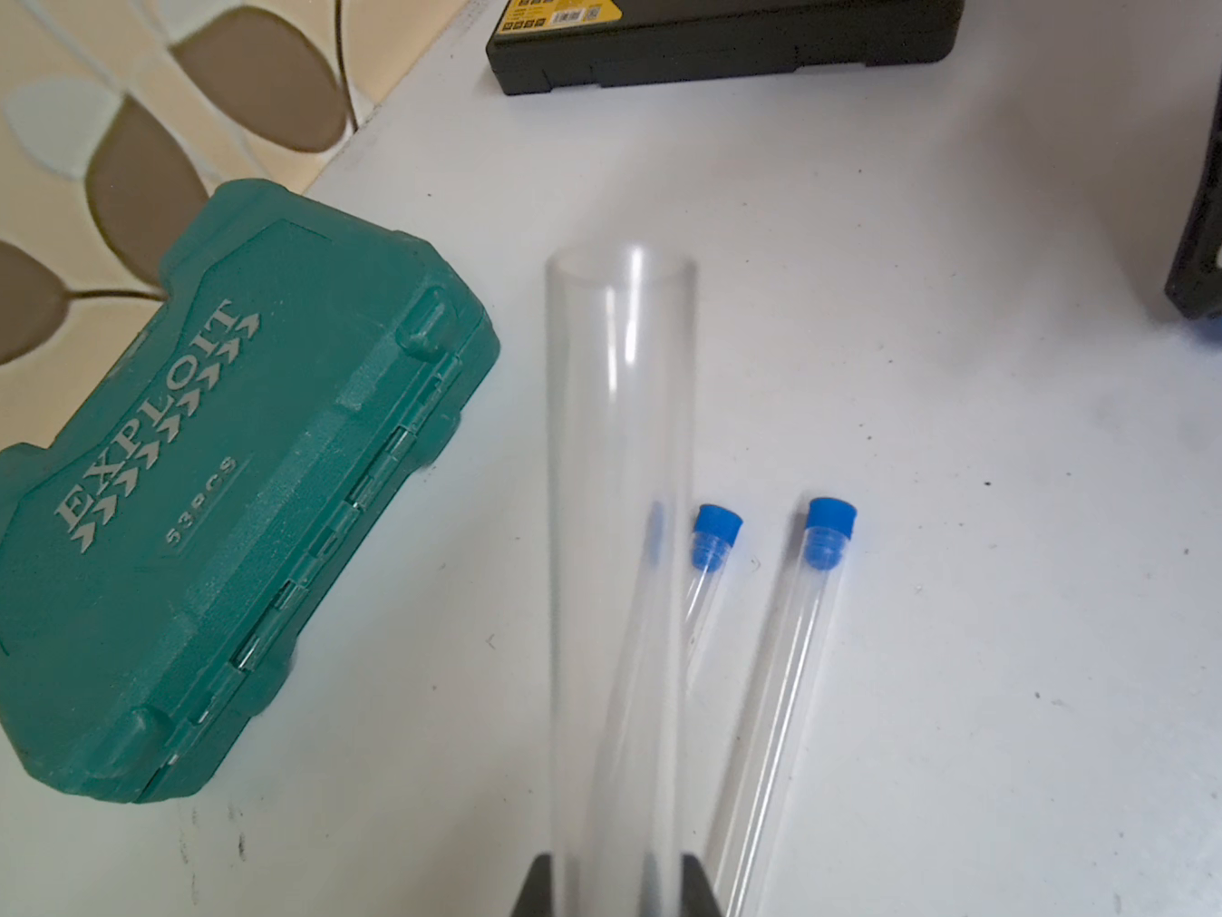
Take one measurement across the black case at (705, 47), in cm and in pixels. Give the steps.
True size ≈ 23.7 cm
Edges: (487, 47), (952, 47)
Size in the image = 952 - 487 = 465 px
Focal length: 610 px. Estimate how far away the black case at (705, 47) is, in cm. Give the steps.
Distance from the camera = focal length × true size / size in the image = 610 × 23.7 / 465 = 31.1 cm
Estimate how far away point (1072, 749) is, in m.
0.172
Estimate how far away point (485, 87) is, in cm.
37.2
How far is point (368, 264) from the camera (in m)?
0.255
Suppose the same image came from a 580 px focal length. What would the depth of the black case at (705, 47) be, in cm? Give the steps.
Distance from the camera = focal length × true size / size in the image = 580 × 23.7 / 465 = 29.6 cm
